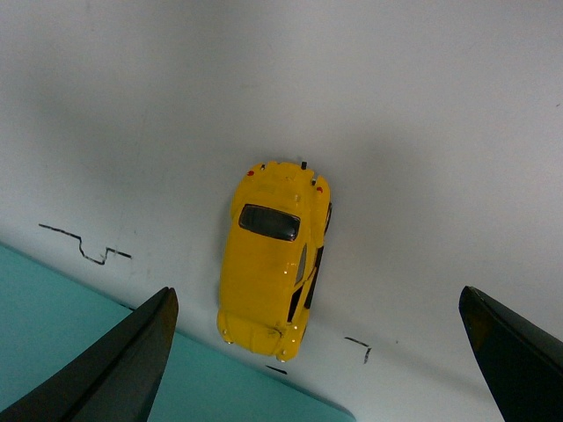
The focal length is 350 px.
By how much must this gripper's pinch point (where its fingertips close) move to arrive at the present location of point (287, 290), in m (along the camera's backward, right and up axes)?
(-0.047, -0.006, -0.010)

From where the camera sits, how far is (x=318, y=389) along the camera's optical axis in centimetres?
21.3

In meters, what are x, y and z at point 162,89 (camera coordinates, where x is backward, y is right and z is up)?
(-0.177, -0.060, 0.064)

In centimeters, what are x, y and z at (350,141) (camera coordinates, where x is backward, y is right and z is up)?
(-16.1, 3.2, 3.4)

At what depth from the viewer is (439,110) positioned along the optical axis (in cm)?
14.7

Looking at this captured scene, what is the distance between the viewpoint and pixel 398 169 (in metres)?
0.159

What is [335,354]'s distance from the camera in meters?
0.202

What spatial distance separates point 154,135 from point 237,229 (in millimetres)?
77

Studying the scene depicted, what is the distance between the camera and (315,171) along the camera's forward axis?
17.0 centimetres

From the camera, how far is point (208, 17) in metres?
0.160

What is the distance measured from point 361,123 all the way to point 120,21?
129 millimetres

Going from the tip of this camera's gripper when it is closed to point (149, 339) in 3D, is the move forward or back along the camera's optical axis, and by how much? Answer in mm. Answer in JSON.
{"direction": "back", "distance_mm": 19}

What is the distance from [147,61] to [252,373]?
187 millimetres

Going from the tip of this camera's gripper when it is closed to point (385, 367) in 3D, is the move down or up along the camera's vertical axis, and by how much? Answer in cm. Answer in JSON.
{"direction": "down", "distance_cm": 6.3}

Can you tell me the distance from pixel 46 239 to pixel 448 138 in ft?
0.816

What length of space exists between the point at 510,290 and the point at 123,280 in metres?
0.219

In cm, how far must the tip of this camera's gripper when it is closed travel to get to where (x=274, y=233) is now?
4.8

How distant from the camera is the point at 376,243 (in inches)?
6.82

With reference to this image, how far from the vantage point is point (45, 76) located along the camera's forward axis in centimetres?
19.3

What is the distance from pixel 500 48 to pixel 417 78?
31 mm

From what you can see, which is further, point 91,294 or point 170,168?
point 91,294

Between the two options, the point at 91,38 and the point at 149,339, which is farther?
the point at 91,38

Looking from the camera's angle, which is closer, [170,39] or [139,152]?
[170,39]

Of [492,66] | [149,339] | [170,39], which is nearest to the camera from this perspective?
[149,339]

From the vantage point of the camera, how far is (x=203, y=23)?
0.162 metres

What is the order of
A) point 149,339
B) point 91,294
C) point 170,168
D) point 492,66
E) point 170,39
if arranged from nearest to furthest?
point 149,339, point 492,66, point 170,39, point 170,168, point 91,294

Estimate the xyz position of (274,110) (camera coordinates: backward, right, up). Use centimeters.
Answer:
(-16.6, -0.3, 5.0)
